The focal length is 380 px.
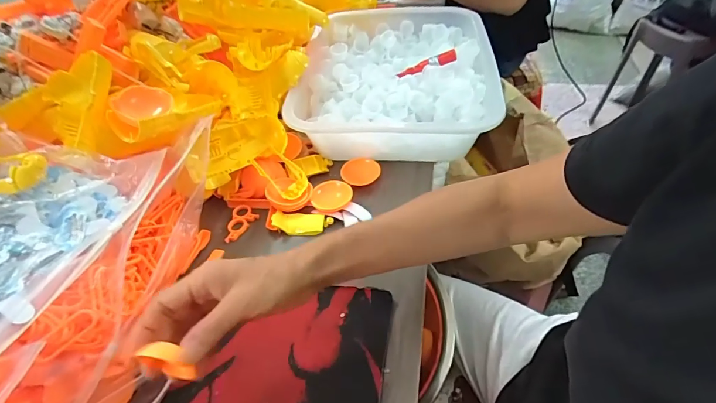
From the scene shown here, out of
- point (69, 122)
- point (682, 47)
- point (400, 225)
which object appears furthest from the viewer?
point (682, 47)

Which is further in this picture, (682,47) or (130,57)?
(682,47)

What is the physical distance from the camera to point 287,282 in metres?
0.302

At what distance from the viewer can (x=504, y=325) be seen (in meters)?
0.545

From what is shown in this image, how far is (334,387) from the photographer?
40.1cm

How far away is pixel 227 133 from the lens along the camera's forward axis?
0.501 m

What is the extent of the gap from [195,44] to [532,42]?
2.810 feet

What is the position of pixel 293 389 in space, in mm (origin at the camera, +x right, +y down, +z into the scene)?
(-60, 176, 360)

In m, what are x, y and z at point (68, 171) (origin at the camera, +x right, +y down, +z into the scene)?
(-0.321, -0.034, 0.427)

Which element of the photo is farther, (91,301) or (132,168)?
(132,168)

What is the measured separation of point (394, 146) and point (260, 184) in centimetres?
18.8

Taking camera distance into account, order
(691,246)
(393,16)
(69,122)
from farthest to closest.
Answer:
(393,16), (69,122), (691,246)

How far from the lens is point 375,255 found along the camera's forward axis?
1.118ft

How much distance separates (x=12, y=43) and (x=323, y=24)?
18.89 inches

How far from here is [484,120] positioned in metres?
0.488

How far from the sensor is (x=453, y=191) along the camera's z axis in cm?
36.3

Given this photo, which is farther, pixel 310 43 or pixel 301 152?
pixel 310 43

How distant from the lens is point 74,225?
1.263 ft

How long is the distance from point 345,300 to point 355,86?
1.096 ft

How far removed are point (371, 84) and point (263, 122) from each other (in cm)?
18.2

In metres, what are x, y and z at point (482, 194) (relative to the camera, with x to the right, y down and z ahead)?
(0.116, -0.006, 0.357)

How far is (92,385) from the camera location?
342 mm

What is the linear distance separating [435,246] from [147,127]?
1.115 ft
